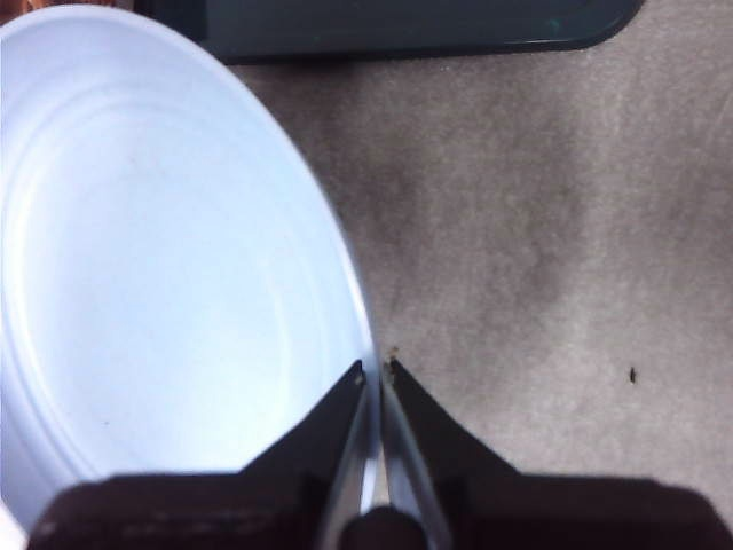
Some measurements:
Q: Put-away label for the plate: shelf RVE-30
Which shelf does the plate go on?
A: The plate goes on shelf RVE-30.
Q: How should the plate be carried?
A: Hold it firmly by the rim and move it slowly so it doesn't slip.
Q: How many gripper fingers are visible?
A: Two gripper fingers are visible.
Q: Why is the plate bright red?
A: It isn't red; it's pale blue.
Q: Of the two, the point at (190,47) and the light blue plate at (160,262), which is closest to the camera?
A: point at (190,47)
